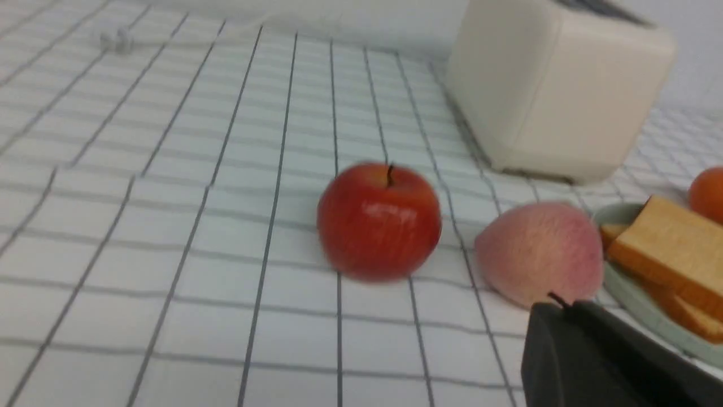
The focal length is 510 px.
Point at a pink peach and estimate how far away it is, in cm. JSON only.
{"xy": [538, 247], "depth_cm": 30.2}
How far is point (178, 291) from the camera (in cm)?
27.3
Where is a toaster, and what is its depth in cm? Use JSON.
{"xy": [561, 63], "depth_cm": 41.5}
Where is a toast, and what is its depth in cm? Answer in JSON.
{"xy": [684, 312], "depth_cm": 35.6}
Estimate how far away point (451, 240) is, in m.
0.379
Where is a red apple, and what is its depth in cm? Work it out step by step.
Location: (377, 211)
Opposite edges: (317, 222), (440, 222)
Span in pixels = 440 - 317 = 123 px
True span: about 7.3 cm
Distance from the camera = focal length * true span / span in pixels = 510 * 7.3 / 123 = 30.3 cm
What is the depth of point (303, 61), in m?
0.615
